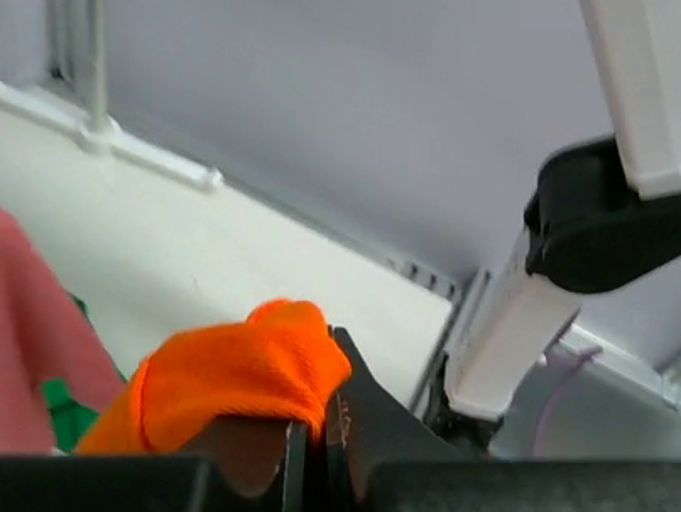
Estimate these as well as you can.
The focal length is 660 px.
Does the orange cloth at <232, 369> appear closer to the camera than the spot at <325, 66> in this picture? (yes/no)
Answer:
yes
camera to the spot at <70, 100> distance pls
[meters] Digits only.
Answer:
0.997
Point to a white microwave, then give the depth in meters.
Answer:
not found
